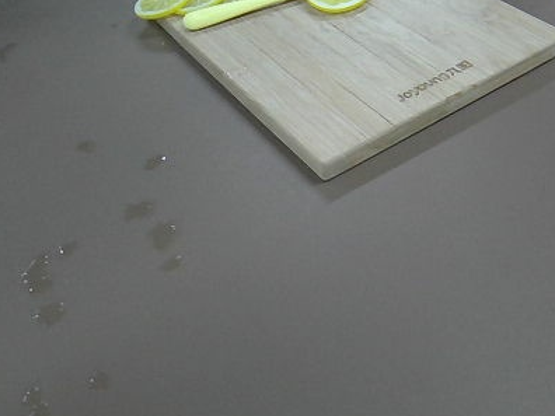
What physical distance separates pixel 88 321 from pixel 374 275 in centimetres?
18.0

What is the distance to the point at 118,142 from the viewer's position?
0.537 metres

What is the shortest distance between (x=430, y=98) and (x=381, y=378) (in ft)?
0.755

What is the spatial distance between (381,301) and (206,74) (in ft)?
0.971

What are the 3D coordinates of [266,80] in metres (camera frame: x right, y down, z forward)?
(-0.008, -0.103, 0.535)

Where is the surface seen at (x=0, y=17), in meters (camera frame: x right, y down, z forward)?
(-0.294, -0.202, 0.730)

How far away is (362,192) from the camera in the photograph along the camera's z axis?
0.450 meters

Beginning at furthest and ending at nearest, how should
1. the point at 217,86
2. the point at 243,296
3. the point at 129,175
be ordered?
the point at 217,86
the point at 129,175
the point at 243,296

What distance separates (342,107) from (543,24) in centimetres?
18.7

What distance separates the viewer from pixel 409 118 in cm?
47.2

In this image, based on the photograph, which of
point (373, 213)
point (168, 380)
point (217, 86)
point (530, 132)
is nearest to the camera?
point (168, 380)

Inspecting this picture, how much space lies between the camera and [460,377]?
33.7cm

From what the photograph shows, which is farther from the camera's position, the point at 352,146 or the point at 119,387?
the point at 352,146

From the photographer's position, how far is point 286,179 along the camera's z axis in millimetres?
473

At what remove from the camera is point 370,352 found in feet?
1.175

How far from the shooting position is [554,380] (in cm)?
32.6

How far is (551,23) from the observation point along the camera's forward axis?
21.85 inches

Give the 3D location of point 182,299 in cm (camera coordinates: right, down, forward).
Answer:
(-5.9, 5.7, 40.9)

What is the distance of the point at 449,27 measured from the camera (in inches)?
21.61

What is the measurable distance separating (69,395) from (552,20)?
1.588 ft

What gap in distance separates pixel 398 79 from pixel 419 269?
0.179 meters

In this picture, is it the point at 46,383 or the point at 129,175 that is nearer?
the point at 46,383

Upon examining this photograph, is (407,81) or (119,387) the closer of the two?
(119,387)
